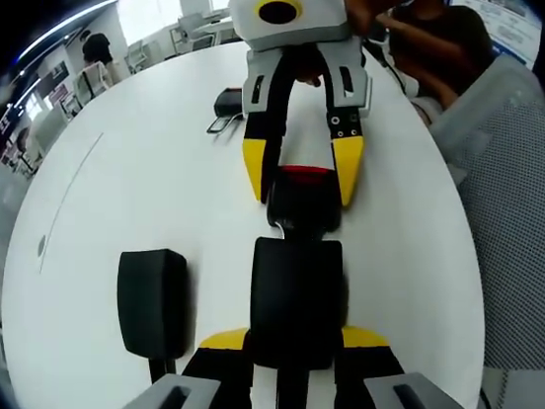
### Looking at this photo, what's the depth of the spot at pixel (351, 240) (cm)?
13.9 centimeters.

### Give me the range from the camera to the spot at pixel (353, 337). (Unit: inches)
3.1 inches.

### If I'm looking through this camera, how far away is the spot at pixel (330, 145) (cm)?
19.1 centimeters.

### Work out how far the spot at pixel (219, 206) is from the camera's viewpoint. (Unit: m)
0.166 meters.

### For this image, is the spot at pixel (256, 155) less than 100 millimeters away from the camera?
No.

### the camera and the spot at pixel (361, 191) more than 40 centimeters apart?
No.

